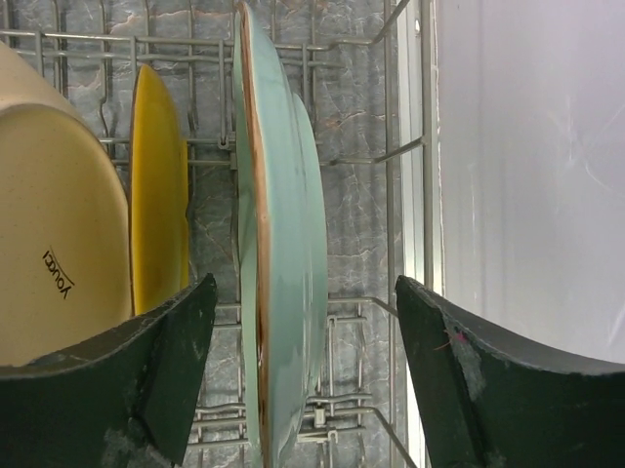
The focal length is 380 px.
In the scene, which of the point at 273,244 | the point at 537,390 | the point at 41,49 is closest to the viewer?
the point at 537,390

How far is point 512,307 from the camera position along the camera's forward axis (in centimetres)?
25.9

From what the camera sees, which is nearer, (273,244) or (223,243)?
(273,244)

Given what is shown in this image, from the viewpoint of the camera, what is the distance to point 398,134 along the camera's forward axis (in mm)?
294

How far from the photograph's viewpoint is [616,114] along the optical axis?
7.10 inches

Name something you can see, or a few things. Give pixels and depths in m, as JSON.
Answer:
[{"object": "pale green plate", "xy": [278, 245], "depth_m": 0.089}, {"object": "yellow plate", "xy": [159, 185], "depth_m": 0.140}]

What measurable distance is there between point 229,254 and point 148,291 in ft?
0.466

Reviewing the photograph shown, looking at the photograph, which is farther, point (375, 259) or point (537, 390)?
point (375, 259)

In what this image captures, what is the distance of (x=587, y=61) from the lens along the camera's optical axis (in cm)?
19.4

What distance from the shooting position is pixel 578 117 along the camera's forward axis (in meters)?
0.200

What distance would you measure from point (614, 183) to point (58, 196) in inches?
10.13

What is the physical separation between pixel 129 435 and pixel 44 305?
0.104 metres

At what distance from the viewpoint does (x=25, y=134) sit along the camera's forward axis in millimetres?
143

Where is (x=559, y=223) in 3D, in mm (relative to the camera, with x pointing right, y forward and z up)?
(142, 217, 6)

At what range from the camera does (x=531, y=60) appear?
0.230 metres

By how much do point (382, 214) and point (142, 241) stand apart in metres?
0.201

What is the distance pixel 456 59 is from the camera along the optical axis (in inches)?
12.00

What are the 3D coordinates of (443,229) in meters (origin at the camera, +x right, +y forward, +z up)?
(0.116, 0.334, 0.005)
